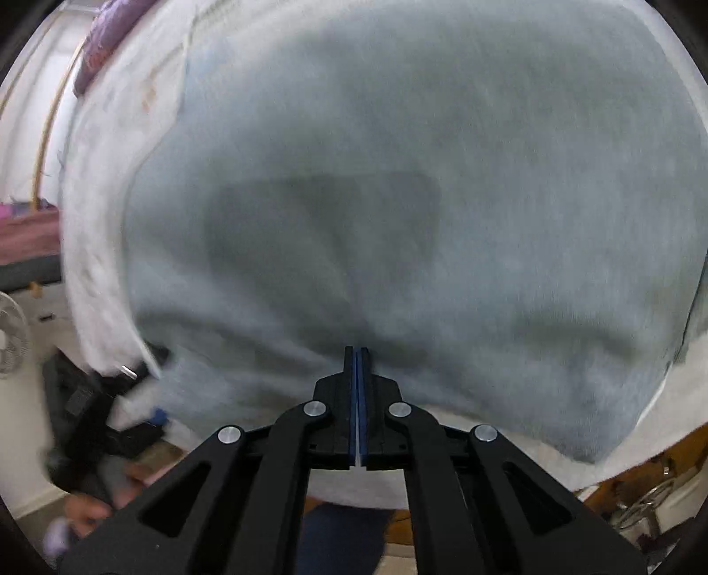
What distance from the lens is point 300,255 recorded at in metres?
0.134

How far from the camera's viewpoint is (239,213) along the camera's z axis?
0.140 m

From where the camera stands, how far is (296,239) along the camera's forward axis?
0.134 m

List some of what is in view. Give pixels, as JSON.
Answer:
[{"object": "grey sweatshirt", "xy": [443, 199]}, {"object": "white fan", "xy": [11, 336]}]
